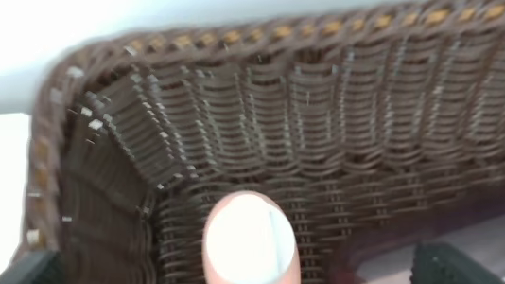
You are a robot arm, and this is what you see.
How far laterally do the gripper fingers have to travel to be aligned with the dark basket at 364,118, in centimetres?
Just about 6.6cm to the right.

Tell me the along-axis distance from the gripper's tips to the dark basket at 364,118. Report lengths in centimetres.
15.1cm or so.

